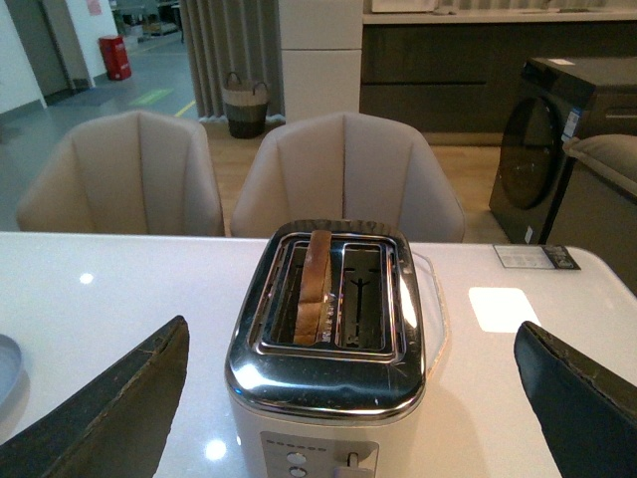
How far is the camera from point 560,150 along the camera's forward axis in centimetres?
166.6

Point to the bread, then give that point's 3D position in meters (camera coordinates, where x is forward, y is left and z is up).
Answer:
(317, 284), at (0.326, 0.001, -0.033)

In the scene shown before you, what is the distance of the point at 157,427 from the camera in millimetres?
84

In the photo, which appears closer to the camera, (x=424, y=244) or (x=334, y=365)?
(x=334, y=365)

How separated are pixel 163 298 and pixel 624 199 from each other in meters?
1.47

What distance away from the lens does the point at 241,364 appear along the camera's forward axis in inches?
11.58

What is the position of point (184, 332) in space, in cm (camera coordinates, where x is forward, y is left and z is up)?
(9.8, 3.3, -2.2)

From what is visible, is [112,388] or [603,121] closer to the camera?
[112,388]

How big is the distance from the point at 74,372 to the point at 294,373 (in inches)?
15.19

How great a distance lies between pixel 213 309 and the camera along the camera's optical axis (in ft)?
2.04

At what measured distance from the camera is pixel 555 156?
169.9 cm

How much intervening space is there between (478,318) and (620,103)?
141.3 centimetres

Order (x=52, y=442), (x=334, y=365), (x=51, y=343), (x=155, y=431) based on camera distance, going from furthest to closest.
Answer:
(x=51, y=343), (x=334, y=365), (x=155, y=431), (x=52, y=442)

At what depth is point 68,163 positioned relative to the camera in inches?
36.92

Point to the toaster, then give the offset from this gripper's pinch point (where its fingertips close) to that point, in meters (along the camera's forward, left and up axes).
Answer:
(328, 369), offset (0.188, 0.000, -0.070)

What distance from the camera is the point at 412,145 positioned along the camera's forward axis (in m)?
0.88

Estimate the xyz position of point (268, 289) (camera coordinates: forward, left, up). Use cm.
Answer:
(36.8, 4.7, -4.2)

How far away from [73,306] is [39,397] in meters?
0.18

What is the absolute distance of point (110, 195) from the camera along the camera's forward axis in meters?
0.98
